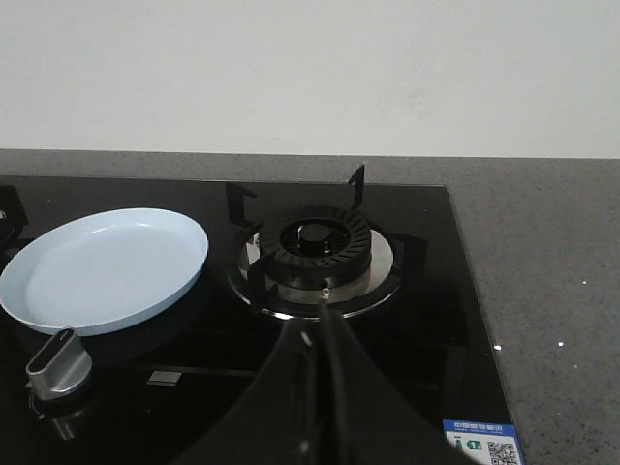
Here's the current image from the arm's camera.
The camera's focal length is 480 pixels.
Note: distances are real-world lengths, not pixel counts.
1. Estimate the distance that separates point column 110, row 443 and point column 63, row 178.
From point column 110, row 443 to point column 63, row 178 it is 439 mm.
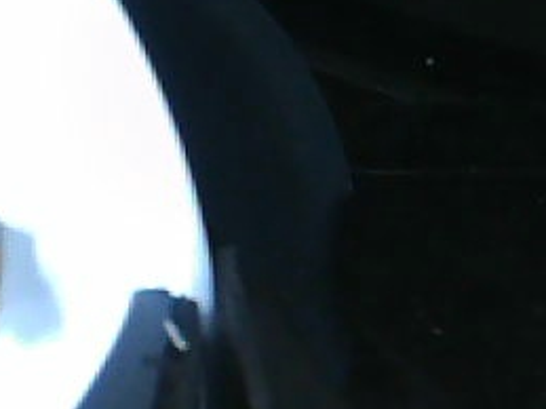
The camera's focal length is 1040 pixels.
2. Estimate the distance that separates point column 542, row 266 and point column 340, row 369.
From point column 542, row 266 to point column 340, row 369 it is 37 mm.
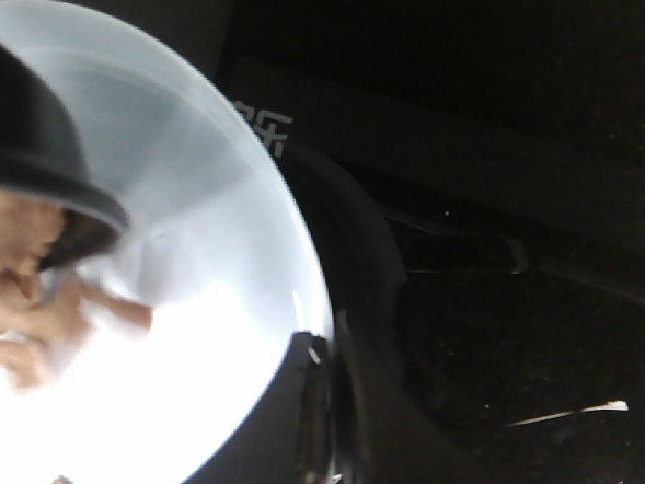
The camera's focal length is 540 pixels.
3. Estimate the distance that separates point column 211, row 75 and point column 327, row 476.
From point column 211, row 75 to point column 327, row 476 it is 145 mm.
